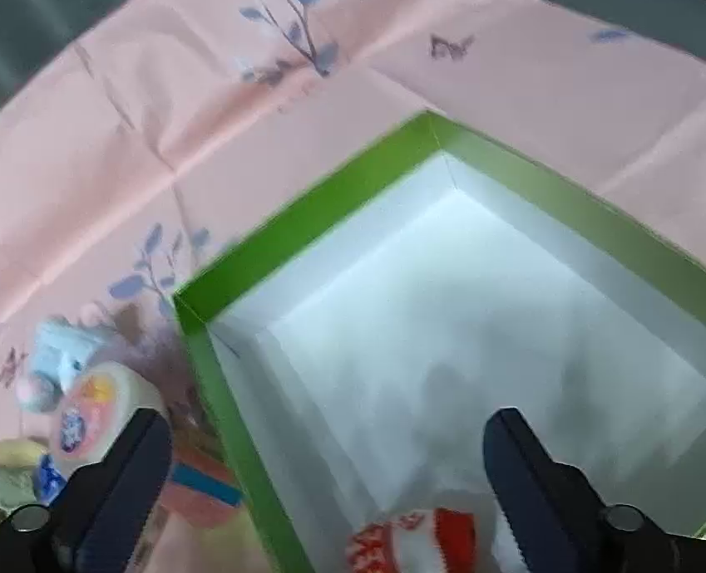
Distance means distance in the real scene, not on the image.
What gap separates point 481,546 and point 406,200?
220 millimetres

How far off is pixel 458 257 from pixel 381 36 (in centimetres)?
36.9

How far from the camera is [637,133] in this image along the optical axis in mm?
329

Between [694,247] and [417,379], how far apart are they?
0.185m

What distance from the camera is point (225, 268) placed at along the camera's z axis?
304 millimetres

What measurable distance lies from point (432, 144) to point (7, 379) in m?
0.502

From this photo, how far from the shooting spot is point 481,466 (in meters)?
0.233

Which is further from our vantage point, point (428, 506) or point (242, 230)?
point (242, 230)

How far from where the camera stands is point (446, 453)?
244 mm

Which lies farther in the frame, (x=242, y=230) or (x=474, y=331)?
(x=242, y=230)

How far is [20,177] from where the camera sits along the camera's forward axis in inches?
21.14

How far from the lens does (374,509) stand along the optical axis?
0.240 meters

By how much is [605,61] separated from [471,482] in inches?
15.15

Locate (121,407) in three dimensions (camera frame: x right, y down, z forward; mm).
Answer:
(-103, 55, 209)

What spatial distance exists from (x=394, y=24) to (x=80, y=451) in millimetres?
554

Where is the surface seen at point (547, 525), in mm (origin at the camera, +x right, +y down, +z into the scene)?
(33, 40, 76)

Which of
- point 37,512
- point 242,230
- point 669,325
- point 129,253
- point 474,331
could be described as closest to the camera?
point 37,512

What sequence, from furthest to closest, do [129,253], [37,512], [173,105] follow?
[173,105]
[129,253]
[37,512]

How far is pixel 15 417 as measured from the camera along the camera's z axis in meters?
0.424

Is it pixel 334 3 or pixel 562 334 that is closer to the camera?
pixel 562 334

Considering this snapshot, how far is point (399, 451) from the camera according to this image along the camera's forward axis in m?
0.256

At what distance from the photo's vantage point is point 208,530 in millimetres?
271

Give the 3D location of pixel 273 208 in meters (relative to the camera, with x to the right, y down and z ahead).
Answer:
(-0.068, -0.066, 0.431)
